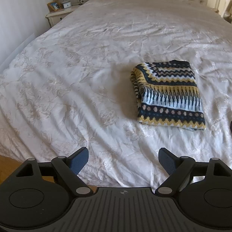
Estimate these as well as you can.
What's the distance from my viewpoint to the white floral-patterned bedspread seen at (60, 83) in mm? No need to be exact. Reply in plain English.
Maybe 458 mm.
Work out how far the surface at (49, 20) is from the camera's viewpoint. Use mm. No need to be exact. Reply in plain English.
Approximately 1401 mm.
If you stretched a string from the cream bedside table seen at (58, 14) straight to the white floral-patterned bedspread seen at (60, 83), how long would it be in mm? No need to be exact. Reply in plain English.
Close to 1557 mm.
Please tell me the depth of the surface at (51, 79) as seen from the camera. Use mm. No need to be exact. Reply in plain English.
Its depth is about 471 mm.
Camera distance of the cream bedside table seen at (58, 14) in mm? No need to be exact. Reply in plain English.
It's 1311 mm away.
What's the extra depth of the surface at (34, 66) beyond the surface at (65, 121) in mm? No need to be exact. Reply in plain English.
141 mm farther.
How far apart, point to point, are the surface at (34, 66) and the surface at (40, 27) in mm? No need to be exact. Reply in plain English.
I get 1365 mm.
